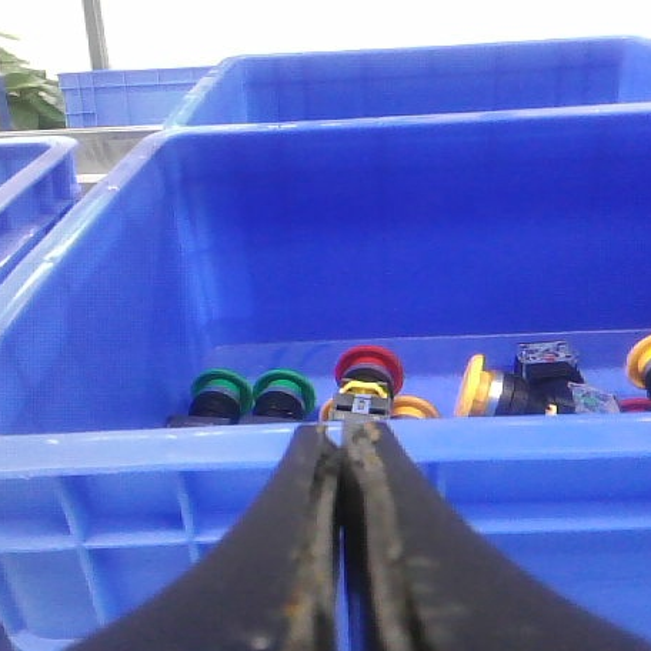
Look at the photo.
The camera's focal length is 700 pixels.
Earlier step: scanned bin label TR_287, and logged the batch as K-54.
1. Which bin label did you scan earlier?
TR_287
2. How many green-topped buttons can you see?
I can see two green-topped buttons.
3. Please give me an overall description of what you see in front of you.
My dark gripper jaws are pointing toward a blue plastic bin that holds several push buttons with green, red and yellow-orange tops. More blue bins stand around it, and there are some green leaves in the background at the upper left.
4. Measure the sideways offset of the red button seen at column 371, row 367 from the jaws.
right 22 mm
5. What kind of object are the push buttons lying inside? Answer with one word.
Bin
